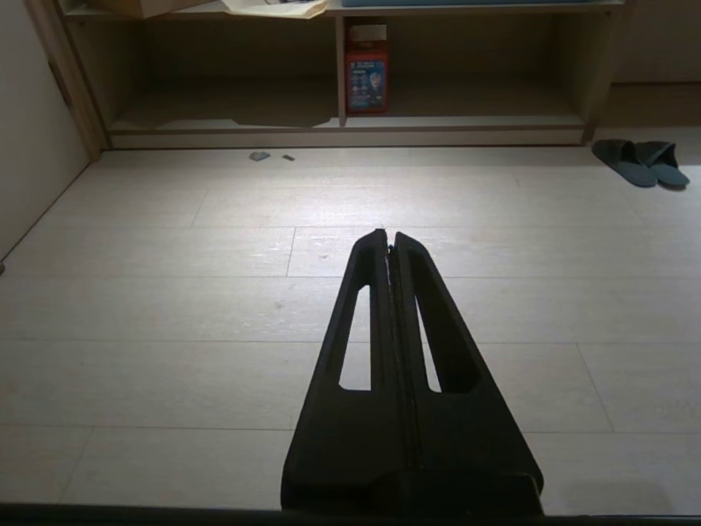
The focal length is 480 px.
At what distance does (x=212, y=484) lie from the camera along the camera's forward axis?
757 millimetres

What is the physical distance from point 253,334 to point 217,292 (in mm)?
162

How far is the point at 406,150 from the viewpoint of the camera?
62.53 inches

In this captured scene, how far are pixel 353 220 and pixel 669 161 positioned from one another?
3.288ft

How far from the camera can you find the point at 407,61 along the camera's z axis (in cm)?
189.7

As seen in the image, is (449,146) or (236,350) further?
(449,146)

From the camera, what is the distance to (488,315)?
3.324 ft

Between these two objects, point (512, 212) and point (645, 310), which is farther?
point (512, 212)

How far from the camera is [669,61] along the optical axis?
1.890 metres

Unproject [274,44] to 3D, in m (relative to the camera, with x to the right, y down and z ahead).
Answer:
(-0.297, -0.860, 1.870)

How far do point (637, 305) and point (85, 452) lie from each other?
1.128 meters

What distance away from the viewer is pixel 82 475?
777 mm

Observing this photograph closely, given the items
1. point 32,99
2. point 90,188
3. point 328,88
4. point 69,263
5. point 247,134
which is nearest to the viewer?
point 69,263

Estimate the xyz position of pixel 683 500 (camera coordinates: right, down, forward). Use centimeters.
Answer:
(50.8, 36.2, 71.6)

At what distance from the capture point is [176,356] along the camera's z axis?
37.49 inches

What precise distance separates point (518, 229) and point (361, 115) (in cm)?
69.5

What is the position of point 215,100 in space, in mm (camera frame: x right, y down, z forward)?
(-496, -600, 1748)

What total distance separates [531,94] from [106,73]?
58.08 inches

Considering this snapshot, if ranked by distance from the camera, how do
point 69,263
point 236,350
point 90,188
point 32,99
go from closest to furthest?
1. point 236,350
2. point 69,263
3. point 32,99
4. point 90,188

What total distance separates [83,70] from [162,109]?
28.9cm

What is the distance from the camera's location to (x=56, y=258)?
3.931 ft

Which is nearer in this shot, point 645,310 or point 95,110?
point 645,310

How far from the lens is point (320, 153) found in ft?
5.193
